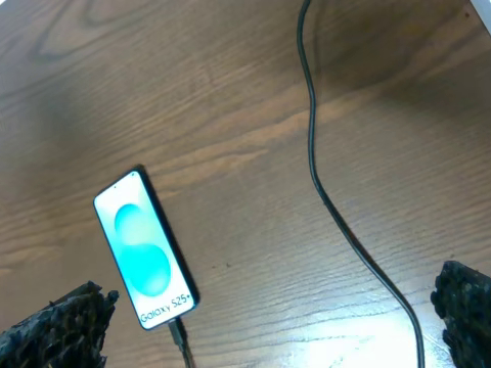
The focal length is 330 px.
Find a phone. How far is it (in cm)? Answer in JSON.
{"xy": [157, 279], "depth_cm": 33.9}
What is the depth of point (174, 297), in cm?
33.2
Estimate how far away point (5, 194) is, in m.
0.433
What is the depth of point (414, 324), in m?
0.262
